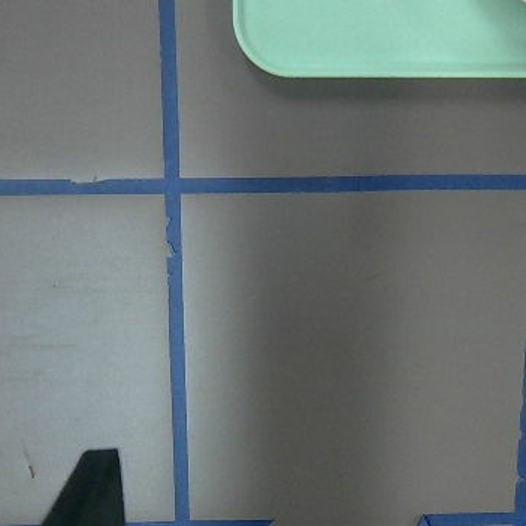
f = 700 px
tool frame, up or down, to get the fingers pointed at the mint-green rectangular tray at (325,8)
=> Shift up.
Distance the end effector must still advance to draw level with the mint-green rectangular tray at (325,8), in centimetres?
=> Something like 30.2 centimetres.
